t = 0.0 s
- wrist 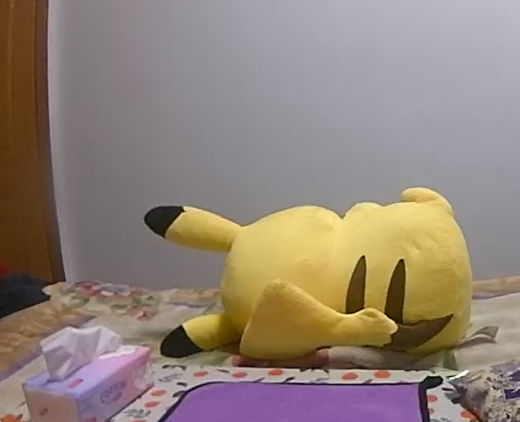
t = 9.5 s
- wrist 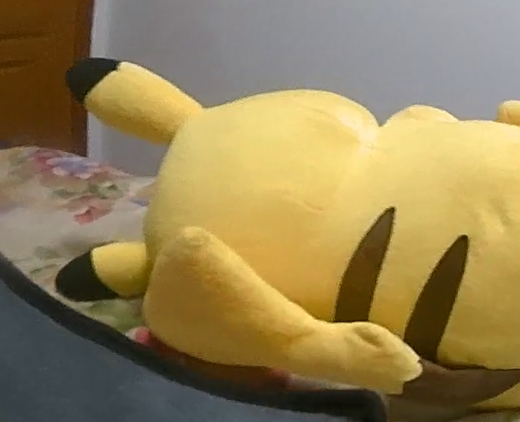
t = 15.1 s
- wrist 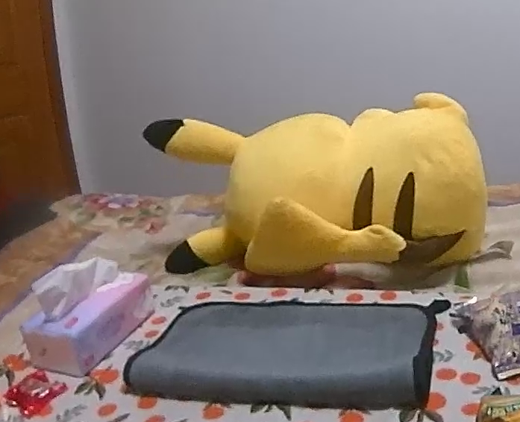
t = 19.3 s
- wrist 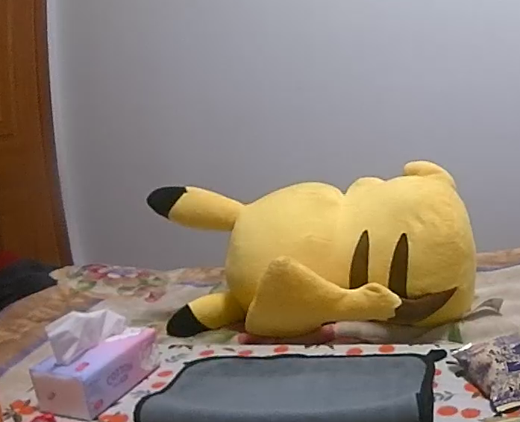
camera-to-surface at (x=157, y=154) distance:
2.112 meters
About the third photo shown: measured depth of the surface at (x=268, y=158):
0.803 meters
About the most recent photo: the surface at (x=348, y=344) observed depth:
0.778 meters
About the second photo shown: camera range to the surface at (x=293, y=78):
1.583 meters
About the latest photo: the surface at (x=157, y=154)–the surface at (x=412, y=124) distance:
0.954 meters
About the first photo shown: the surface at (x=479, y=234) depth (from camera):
1.771 meters
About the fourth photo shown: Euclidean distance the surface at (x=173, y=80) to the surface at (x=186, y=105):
0.114 meters
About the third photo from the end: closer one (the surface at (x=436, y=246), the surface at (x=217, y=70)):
the surface at (x=436, y=246)
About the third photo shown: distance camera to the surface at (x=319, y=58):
1.819 meters
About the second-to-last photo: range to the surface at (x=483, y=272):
0.740 meters
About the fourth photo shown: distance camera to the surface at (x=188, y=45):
2.012 meters
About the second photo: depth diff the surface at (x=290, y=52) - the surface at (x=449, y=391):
1.213 meters
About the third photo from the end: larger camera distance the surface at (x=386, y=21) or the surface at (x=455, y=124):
the surface at (x=386, y=21)
